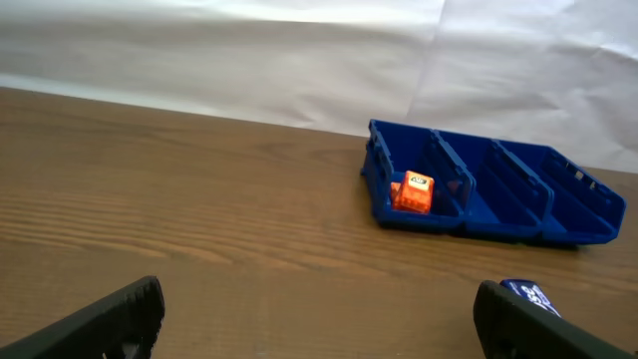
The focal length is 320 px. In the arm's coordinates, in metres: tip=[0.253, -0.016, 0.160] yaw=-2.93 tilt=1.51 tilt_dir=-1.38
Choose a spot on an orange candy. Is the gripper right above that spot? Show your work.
Orange candy: at (413, 191)
Going straight down, the gripper lands: below the image
Gap right in the image ≈ 0.127 m
Gap up in the image ≈ 0.274 m
Image right, in the arm's axes = (cos(yaw), sin(yaw)) = (cos(-2.93), sin(-2.93)) = (-0.978, -0.210)
Image up, in the arm's axes = (-sin(yaw), cos(yaw)) = (0.210, -0.978)
Move = gap right * image right + gap up * image up = 0.127 * (-0.978, -0.210) + 0.274 * (0.210, -0.978) = (-0.067, -0.295) m
Goal = tip + move = (0.253, -0.016) + (-0.067, -0.295) = (0.186, -0.311) m
Distance to move = sqrt((-0.067)^2 + (-0.295)^2) = 0.303 m
Lined up (within 0.02 m)? 0.303 >= 0.02, so no
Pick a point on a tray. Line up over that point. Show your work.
Tray: at (518, 228)
Going straight down, the gripper lands: below the image
Gap right in the image ≈ 0.260 m
Gap up in the image ≈ 0.254 m
Image right, in the arm's axes = (cos(yaw), sin(yaw)) = (cos(-2.93), sin(-2.93)) = (-0.978, -0.210)
Image up, in the arm's axes = (-sin(yaw), cos(yaw)) = (0.210, -0.978)
Move = gap right * image right + gap up * image up = 0.260 * (-0.978, -0.210) + 0.254 * (0.210, -0.978) = (-0.201, -0.303) m
Goal = tip + move = (0.253, -0.016) + (-0.201, -0.303) = (0.052, -0.319) m
Distance to move = sqrt((-0.201)^2 + (-0.303)^2) = 0.364 m
Already lined up (within 0.02 m)? 0.364 >= 0.02, so no
